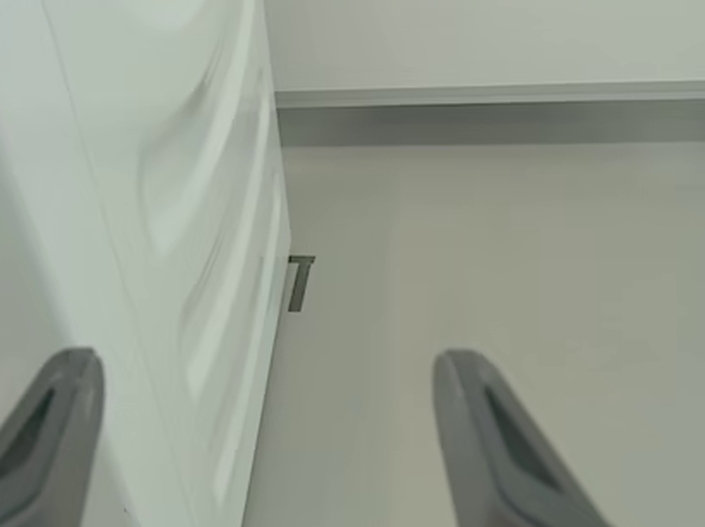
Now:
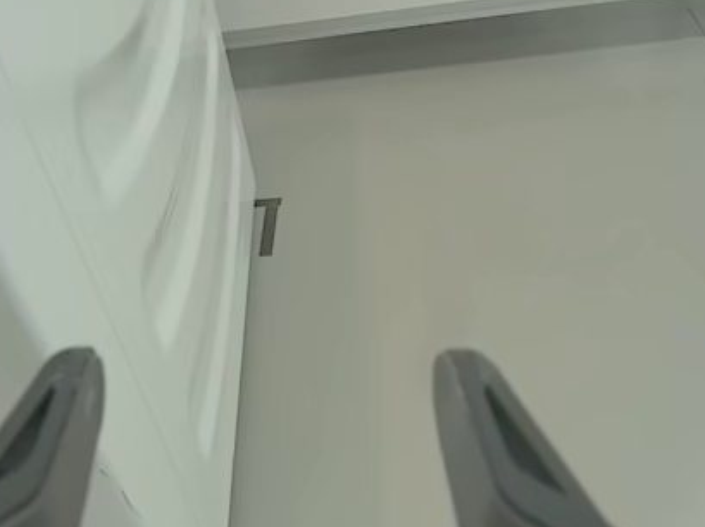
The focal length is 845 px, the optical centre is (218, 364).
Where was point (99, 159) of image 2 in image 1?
[154, 213]
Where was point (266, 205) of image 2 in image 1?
[299, 262]
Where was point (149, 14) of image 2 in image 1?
[212, 77]
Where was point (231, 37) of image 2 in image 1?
[283, 97]
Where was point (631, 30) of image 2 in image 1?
[672, 127]
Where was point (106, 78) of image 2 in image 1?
[168, 137]
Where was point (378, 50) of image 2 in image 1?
[423, 122]
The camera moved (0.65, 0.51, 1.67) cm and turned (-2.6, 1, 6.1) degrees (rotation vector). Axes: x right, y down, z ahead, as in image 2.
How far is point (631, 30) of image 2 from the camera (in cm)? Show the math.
Same point in image 1: (672, 127)
Lens distortion: too large to triangulate
Estimated depth ≈ 80.9 cm
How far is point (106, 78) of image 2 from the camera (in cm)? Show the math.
Same point in image 1: (168, 137)
Lens distortion: small
Corrected for the turn = (168, 137) rotated by (2.6, -1, -6.1) degrees = (126, 103)
Disparity in y = 103 - 78 = 25 px
Pixels from centre = 103 - 364 = -261 px
Depth = (focal length · move down - pixels from centre · move ahead) / disparity = (845 · 0.51 - (-261) · 1.67) / 25 = (430.95 - (-435.87)) / 25 = 866.82 / 25 = 34.7 cm
